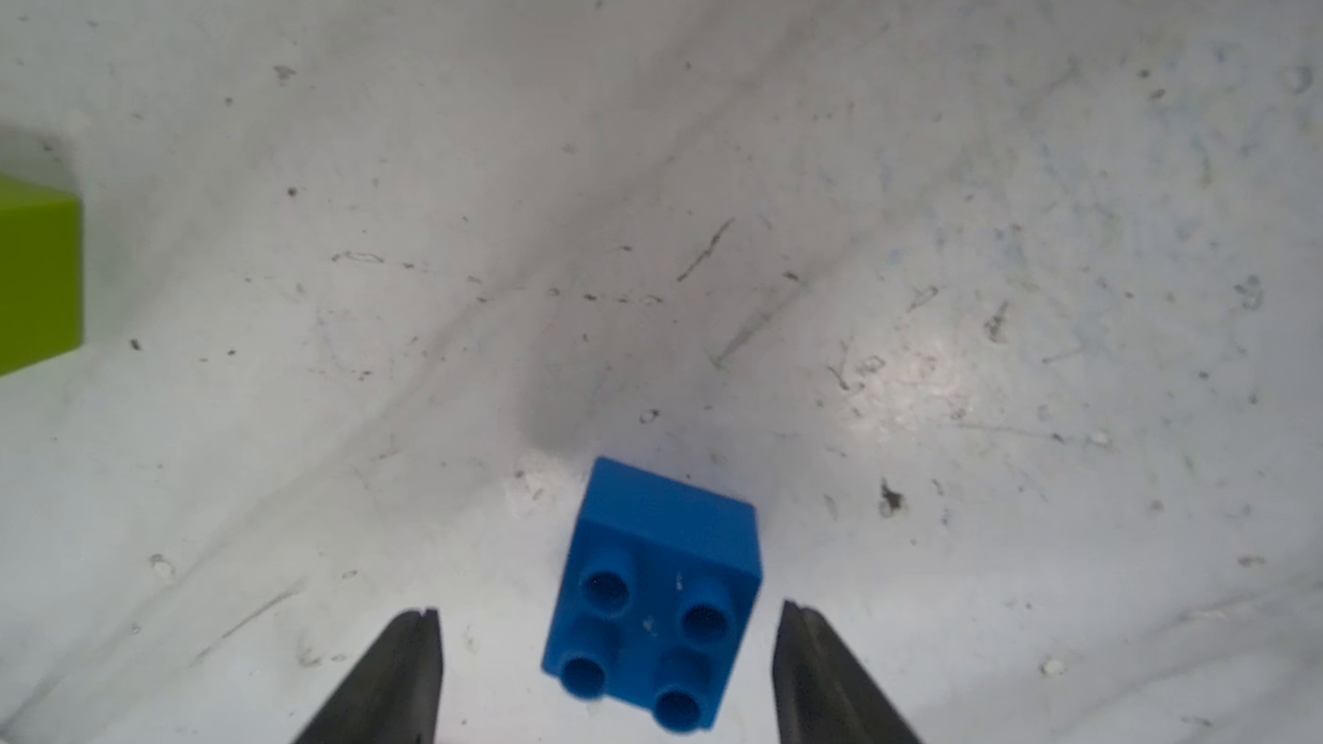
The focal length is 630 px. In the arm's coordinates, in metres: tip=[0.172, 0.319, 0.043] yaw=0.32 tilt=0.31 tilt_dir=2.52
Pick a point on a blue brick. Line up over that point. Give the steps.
Blue brick: at (660, 570)
Spot straight below the gripper: (622, 599)
Error right in the image ≈ 0.007 m
Error up in the image ≈ 0.004 m
Image right, in the arm's axes = (cos(yaw), sin(yaw)) = (cos(0.32), sin(0.32)) = (0.949, 0.315)
Image up, in the arm's axes = (-sin(yaw), cos(yaw)) = (-0.315, 0.949)
Move = error right × image right + error up × image up = 0.007 × (0.949, 0.315) + 0.004 × (-0.315, 0.949) = (0.005, 0.006) m
New position = tip + move = (0.172, 0.319) + (0.005, 0.006) = (0.177, 0.325) m
Length of the move = √(0.005² + 0.006²) = 0.008 m
Lined up already (within 0.02 m)? 0.008 < 0.02, so yes
